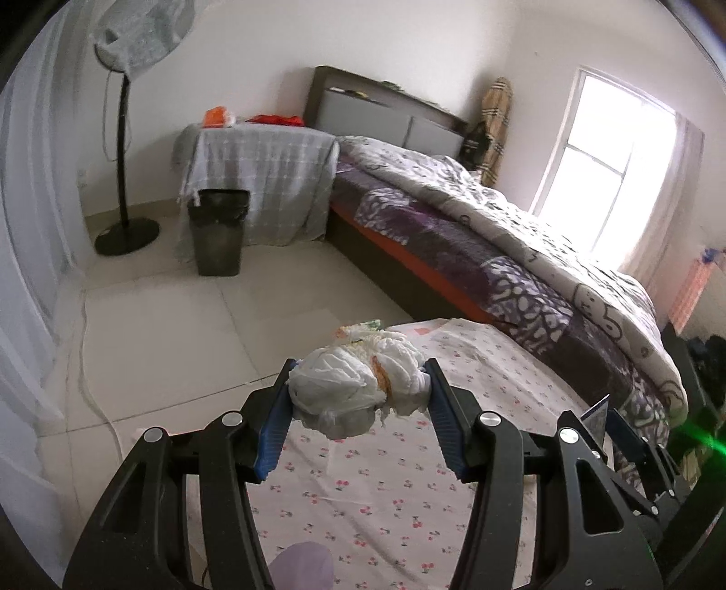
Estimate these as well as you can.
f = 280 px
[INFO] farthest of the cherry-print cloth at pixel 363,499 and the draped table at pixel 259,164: draped table
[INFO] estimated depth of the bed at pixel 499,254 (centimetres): 81.2
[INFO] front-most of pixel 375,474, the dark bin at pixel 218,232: pixel 375,474
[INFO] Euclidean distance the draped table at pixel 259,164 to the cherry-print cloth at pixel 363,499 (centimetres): 113.5
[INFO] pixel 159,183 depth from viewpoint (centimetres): 109.1
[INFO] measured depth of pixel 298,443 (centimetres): 31.2
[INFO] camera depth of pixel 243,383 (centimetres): 64.2
